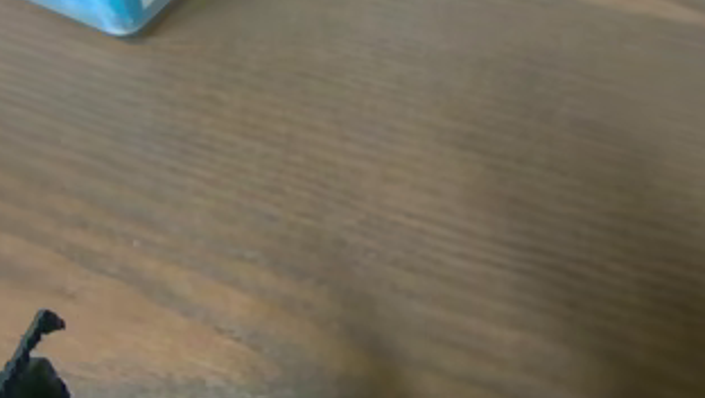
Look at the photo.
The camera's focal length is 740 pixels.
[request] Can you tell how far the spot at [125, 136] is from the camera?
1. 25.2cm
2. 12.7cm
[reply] 1
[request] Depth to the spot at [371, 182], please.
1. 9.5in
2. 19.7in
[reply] 1
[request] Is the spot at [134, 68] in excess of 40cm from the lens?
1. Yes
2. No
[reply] 2
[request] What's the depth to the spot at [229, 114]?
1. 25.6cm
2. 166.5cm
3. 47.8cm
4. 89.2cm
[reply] 1
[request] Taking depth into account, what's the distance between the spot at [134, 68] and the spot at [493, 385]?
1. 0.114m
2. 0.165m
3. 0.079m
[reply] 2
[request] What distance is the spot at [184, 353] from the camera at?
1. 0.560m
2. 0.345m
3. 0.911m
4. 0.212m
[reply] 4
